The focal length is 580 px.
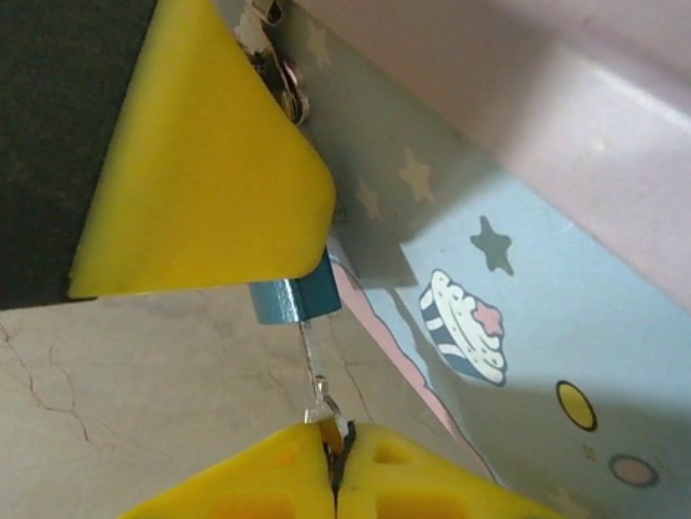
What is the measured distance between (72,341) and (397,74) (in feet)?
0.50

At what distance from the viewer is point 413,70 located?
62mm

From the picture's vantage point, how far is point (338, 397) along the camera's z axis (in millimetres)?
148

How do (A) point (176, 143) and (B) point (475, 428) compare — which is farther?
(B) point (475, 428)

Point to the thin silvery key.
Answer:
(320, 398)

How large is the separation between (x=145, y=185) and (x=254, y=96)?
0.02m

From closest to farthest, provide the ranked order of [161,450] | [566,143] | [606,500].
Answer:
1. [566,143]
2. [606,500]
3. [161,450]

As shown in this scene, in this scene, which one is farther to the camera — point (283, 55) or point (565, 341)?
point (283, 55)

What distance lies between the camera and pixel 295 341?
0.521ft

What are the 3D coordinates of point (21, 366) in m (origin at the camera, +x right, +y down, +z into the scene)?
(-0.102, 0.033, 0.178)

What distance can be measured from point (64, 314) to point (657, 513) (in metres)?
0.17

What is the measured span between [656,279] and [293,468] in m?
0.05

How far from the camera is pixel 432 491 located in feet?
0.24

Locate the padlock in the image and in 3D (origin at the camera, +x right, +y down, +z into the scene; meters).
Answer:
(293, 297), at (-0.008, 0.006, 0.089)

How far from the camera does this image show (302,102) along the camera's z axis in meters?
0.09

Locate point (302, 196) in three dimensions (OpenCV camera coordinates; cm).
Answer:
(-0.6, -0.9, 7.8)

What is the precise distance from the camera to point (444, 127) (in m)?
0.06

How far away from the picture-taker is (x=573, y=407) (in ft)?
0.22

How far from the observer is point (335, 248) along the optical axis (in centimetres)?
10.9
